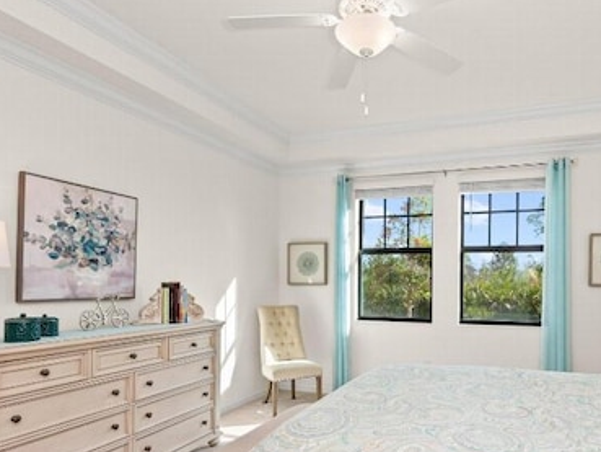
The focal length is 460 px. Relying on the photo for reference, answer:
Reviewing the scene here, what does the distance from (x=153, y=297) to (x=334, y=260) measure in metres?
2.03

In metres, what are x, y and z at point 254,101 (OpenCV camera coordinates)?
(-0.34, -1.03, 4.16)

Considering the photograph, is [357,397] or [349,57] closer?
[357,397]

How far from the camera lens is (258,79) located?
3690 mm

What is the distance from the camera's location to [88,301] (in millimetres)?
3232

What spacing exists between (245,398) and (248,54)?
316cm

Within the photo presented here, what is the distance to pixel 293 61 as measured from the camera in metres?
3.33

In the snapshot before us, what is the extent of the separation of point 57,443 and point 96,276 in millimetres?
1110

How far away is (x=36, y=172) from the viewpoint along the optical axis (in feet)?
9.96

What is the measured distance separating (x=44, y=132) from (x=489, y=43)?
277 cm

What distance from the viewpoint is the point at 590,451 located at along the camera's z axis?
1.25 m

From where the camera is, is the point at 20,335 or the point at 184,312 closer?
the point at 20,335

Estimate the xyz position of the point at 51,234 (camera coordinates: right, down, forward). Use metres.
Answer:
(-1.43, 0.07, 3.04)

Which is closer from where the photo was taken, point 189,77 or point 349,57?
point 349,57

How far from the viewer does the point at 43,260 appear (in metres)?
2.98

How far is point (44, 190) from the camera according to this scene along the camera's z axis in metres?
3.02

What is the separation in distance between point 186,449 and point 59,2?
2.82m

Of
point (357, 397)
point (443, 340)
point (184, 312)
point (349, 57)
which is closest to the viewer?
point (357, 397)

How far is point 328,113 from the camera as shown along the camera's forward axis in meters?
4.32

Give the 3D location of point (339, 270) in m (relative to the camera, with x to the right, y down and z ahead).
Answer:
(0.45, 0.49, 4.88)

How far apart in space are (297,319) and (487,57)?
3.09 metres

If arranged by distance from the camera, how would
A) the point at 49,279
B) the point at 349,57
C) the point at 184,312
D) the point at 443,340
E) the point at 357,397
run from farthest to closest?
the point at 443,340
the point at 184,312
the point at 49,279
the point at 349,57
the point at 357,397

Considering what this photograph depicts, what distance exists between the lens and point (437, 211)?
4568mm
